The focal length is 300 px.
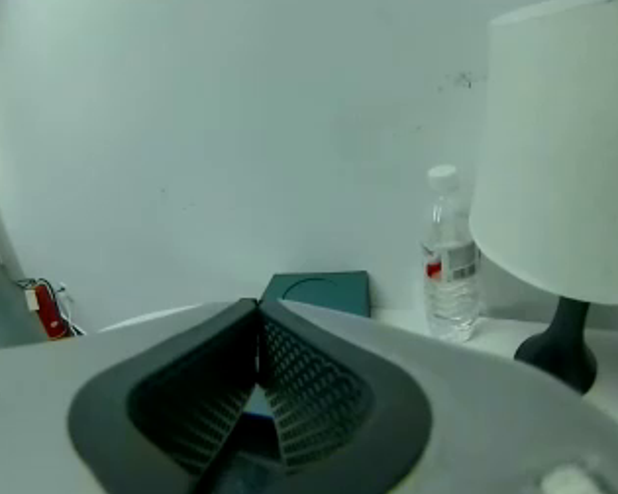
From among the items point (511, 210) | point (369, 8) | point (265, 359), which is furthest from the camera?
point (369, 8)

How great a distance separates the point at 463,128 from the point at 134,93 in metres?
0.583

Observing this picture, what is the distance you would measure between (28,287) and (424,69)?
225.9cm

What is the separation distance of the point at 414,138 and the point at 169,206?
493 mm

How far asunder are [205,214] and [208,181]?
7.5 centimetres

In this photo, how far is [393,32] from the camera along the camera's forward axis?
10.80 inches

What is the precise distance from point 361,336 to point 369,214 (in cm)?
33.3

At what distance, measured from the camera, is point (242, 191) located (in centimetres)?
47.8

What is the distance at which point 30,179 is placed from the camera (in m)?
0.986

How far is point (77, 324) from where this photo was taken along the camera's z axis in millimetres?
1510

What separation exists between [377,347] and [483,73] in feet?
1.069

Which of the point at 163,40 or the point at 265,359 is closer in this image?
the point at 265,359

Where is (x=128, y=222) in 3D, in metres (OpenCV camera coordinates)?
(-0.465, -0.042, 0.691)

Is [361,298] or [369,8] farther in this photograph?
[361,298]

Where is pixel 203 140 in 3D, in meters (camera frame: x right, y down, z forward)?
(-0.180, -0.177, 0.459)

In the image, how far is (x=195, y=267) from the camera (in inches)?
25.23

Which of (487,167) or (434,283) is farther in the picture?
(434,283)

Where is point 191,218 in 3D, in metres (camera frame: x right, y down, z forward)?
(-0.235, -0.050, 0.569)

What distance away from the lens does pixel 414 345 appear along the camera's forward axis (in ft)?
0.277

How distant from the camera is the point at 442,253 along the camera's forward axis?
32.5 centimetres

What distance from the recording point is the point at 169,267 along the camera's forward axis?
0.691 meters

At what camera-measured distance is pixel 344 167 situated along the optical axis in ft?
1.271

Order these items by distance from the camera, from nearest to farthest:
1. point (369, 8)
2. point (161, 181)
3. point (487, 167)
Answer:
point (487, 167)
point (369, 8)
point (161, 181)
